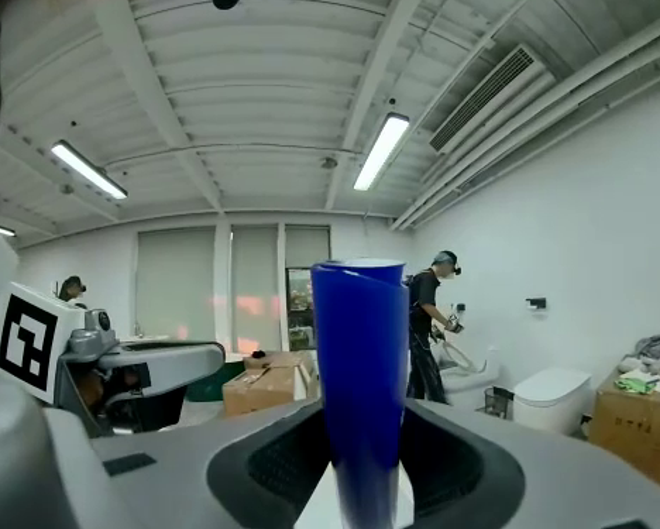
Hey, which is nearer the camera, the surface at (301, 155) or the person @ (426, 319)? Use a full sentence.
Depth-wise, of the surface at (301, 155) and the person @ (426, 319), the nearer is the person @ (426, 319).
Going by depth from the camera, is the surface at (408, 119) the nearer one relative to the surface at (409, 140)? Return a boolean.
true
Estimate the camera's range to the surface at (473, 332). Use a full sentence.
The camera is separated from the surface at (473, 332) by 2.16 m.
